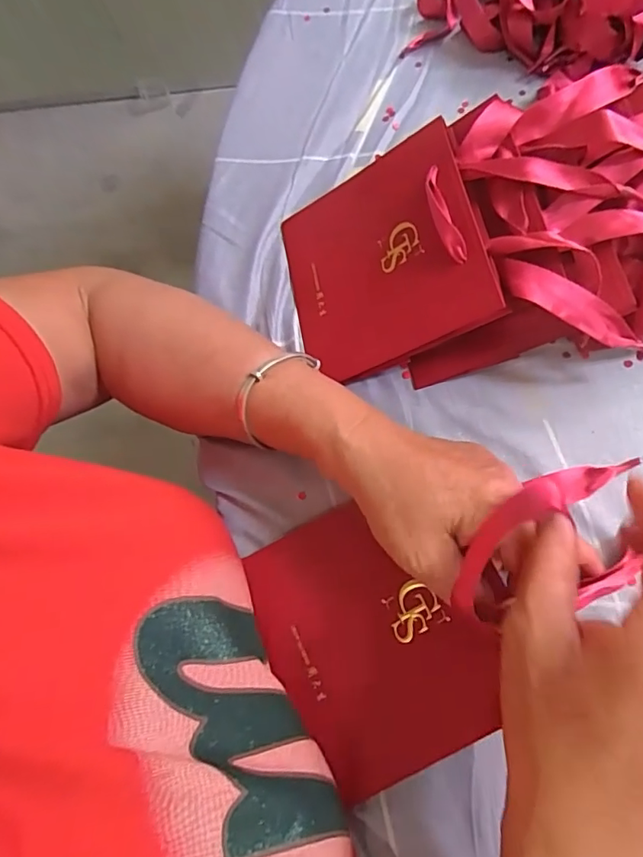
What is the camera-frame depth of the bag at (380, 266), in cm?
32.9
